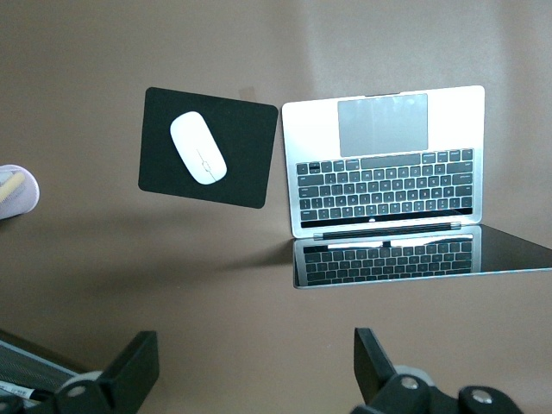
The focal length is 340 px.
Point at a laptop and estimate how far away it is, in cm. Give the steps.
Pixel: (384, 167)
Endpoints: (289, 194), (481, 179)
Apparent size = sqrt((481 - 289)^2 + (194 - 179)^2) = 193 px
Actual size: about 29.9 cm
Depth = focal length * actual size / apparent size = 340 * 29.9 / 193 = 52.7 cm
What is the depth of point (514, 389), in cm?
58.4
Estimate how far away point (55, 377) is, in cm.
56.3
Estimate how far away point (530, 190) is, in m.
0.520
